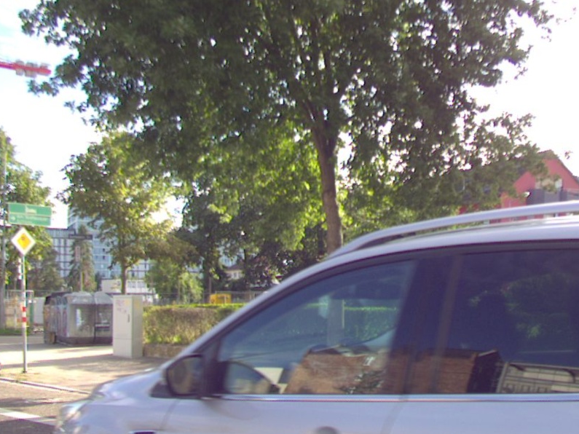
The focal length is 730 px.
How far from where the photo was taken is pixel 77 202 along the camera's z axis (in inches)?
1022

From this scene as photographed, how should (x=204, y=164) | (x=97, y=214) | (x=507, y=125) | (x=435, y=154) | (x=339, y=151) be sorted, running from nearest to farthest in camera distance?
(x=507, y=125)
(x=435, y=154)
(x=339, y=151)
(x=204, y=164)
(x=97, y=214)

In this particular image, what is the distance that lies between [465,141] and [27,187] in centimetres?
2694

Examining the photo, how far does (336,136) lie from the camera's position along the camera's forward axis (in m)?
13.0

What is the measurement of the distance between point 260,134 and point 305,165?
4027 millimetres

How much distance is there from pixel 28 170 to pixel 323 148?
26613 millimetres

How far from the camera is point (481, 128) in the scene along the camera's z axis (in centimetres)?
1151

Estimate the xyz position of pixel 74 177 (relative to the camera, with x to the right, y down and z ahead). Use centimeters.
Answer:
(-783, -138, 2723)

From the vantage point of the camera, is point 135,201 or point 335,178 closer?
point 335,178

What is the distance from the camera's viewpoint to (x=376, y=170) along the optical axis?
1317 centimetres

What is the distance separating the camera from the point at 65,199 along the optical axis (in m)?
27.6

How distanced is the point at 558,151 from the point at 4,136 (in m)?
30.7

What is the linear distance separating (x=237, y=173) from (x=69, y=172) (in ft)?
53.1

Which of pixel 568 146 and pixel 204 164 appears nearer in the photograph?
pixel 568 146

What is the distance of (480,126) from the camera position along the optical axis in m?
11.5

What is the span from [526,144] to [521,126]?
51 cm

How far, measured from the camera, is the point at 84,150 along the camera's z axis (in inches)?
1102

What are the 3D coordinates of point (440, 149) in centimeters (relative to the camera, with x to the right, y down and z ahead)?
(268, -115, 1283)

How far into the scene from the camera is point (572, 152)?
12.2 metres

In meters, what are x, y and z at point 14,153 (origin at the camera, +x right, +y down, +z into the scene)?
(-13.62, -3.00, 37.15)

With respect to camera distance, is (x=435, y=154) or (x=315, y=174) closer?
(x=435, y=154)

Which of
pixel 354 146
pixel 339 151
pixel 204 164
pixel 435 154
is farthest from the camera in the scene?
pixel 204 164

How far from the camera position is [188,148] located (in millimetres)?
12312
